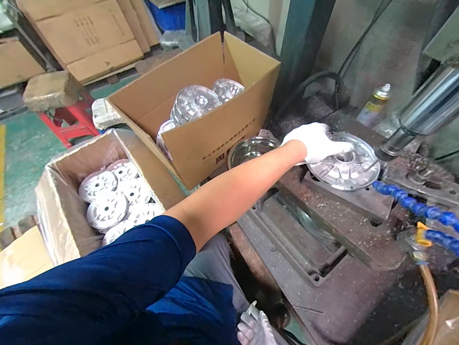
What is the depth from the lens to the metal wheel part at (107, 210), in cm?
73.1
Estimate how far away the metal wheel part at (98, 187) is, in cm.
79.4
